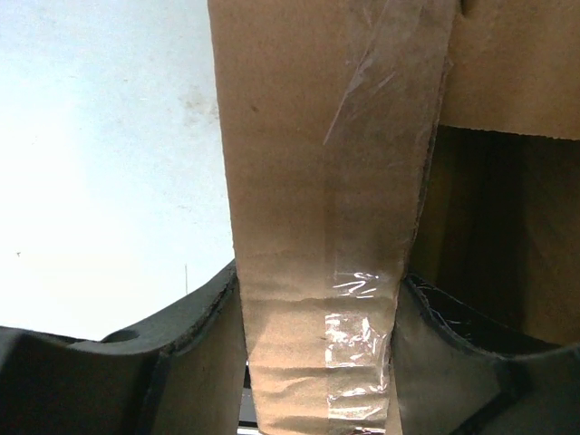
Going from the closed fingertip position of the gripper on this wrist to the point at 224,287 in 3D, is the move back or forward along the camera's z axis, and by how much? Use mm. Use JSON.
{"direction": "back", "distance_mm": 39}

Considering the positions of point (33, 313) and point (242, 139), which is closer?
point (242, 139)

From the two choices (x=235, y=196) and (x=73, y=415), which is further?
(x=235, y=196)

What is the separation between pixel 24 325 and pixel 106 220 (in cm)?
8.9

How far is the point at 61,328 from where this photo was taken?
0.247 m

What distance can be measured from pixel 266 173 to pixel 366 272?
0.131 ft

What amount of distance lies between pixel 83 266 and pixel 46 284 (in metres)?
0.023

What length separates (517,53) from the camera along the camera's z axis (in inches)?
3.44

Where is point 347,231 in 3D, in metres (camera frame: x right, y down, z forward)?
(0.015, 0.004, 0.098)

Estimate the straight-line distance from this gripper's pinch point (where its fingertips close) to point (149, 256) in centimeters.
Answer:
12.3

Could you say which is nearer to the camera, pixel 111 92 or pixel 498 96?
pixel 498 96

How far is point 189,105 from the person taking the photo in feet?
0.630

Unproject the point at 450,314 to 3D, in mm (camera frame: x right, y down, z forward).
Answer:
(37, 22, 85)

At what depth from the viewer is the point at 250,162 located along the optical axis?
8.8 cm

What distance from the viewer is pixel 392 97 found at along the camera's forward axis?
79 mm

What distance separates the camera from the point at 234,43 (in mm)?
75

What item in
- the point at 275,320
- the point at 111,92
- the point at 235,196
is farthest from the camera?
the point at 111,92

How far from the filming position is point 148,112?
0.191 metres

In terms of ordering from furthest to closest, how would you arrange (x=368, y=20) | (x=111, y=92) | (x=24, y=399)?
(x=111, y=92) → (x=368, y=20) → (x=24, y=399)

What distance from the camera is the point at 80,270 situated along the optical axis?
0.751 feet

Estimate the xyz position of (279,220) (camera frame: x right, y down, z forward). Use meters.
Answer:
(-0.002, 0.001, 0.097)

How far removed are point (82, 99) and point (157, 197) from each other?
5.6 cm

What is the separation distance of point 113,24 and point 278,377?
15.8 centimetres

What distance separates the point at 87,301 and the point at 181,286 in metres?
0.053

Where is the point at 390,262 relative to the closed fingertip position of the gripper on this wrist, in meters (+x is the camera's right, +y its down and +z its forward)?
(0.015, -0.006, -0.046)

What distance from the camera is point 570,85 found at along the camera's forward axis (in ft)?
0.288

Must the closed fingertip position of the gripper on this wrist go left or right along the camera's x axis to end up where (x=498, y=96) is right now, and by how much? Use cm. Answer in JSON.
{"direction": "right", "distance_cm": 4.0}
